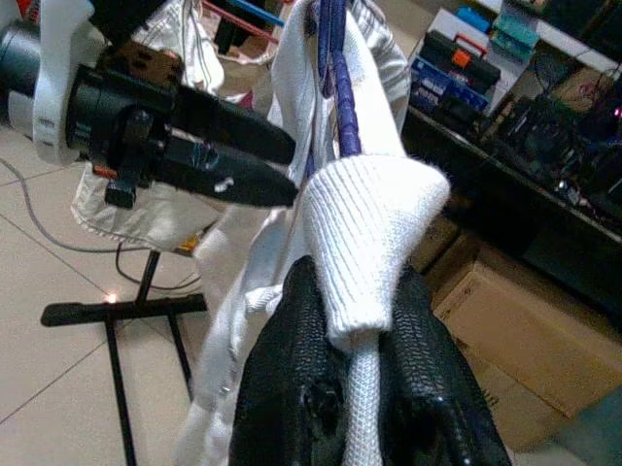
true distance the surface at 285,134 to the surface at 337,14 (centimeters): 9.5
farther one between the surface at 72,266 and the surface at 574,70: surface at 574,70
the surface at 574,70 to the surface at 598,114 straight line (centimeters): 21.6
farther from camera (the surface at 285,134 vs the surface at 337,14): surface at 285,134
3D dist the surface at 295,163 to the surface at 72,266 (centimeters): 102.8
depth order the surface at 598,114 vs the surface at 295,163 - farther: surface at 598,114
distance camera to the surface at 464,21 (centimeters): 119.0
